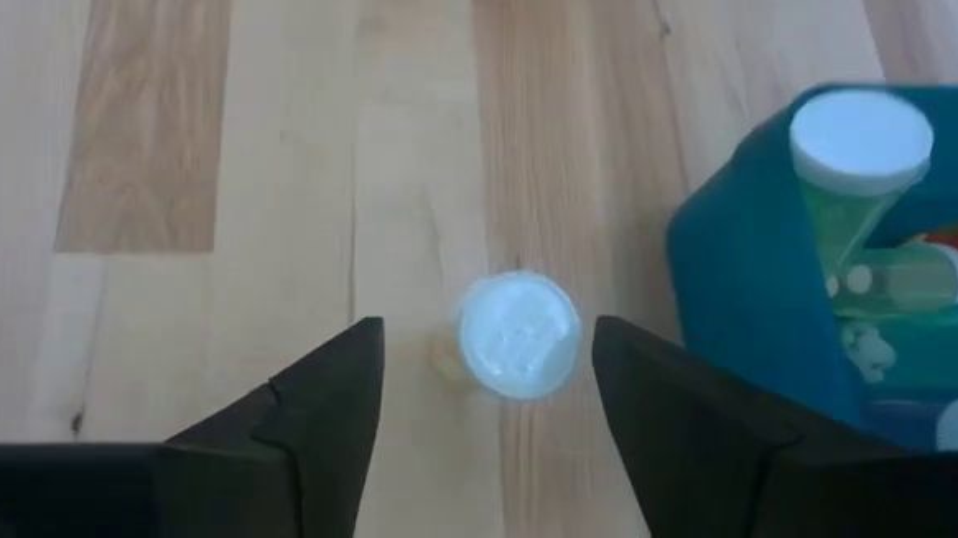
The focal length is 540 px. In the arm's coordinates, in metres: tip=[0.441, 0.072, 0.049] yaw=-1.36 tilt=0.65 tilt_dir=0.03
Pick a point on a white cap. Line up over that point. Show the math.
White cap: pixel (860, 132)
Going straight down, the gripper lands at: (490, 337)
Offset right in the picture ≈ 0.085 m
Offset up in the picture ≈ 0.047 m
Picture right, in the arm's axes = (cos(yaw), sin(yaw)) = (cos(-1.36), sin(-1.36)) = (0.209, -0.978)
Picture up, in the arm's axes = (-sin(yaw), cos(yaw)) = (0.978, 0.209)
Move = offset right * picture right + offset up * picture up = 0.085 * (0.209, -0.978) + 0.047 * (0.978, 0.209) = (0.064, -0.073) m
Goal = tip + move = (0.441, 0.072) + (0.064, -0.073) = (0.505, -0.001) m
Distance to move = sqrt(0.064^2 + (-0.073)^2) = 0.097 m
Lined up to begin with (within 0.02 m)? 0.097 >= 0.02, so no
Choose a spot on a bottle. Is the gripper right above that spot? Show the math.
Bottle: pixel (904, 280)
Going straight down, the gripper lands at: (490, 337)
Offset right in the picture ≈ 0.155 m
Offset up in the picture ≈ 0.027 m
Picture right, in the arm's axes = (cos(yaw), sin(yaw)) = (cos(-1.36), sin(-1.36)) = (0.209, -0.978)
Picture up, in the arm's axes = (-sin(yaw), cos(yaw)) = (0.978, 0.209)
Move = offset right * picture right + offset up * picture up = 0.155 * (0.209, -0.978) + 0.027 * (0.978, 0.209) = (0.059, -0.146) m
Goal = tip + move = (0.441, 0.072) + (0.059, -0.146) = (0.500, -0.074) m
Distance to move = sqrt(0.059^2 + (-0.146)^2) = 0.157 m
Lined up (within 0.02 m)? 0.157 >= 0.02, so no
